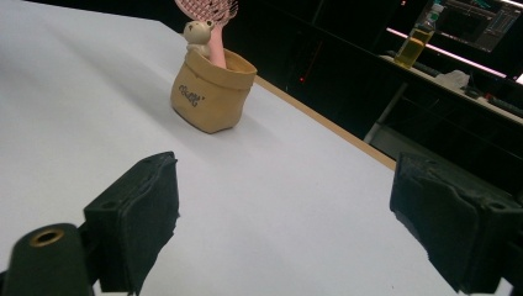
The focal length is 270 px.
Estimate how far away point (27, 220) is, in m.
0.155
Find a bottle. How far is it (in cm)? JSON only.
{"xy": [423, 28], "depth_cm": 107.1}
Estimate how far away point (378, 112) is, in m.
1.590
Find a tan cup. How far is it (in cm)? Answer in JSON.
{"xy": [211, 88], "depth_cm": 27.1}
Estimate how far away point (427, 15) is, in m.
1.061
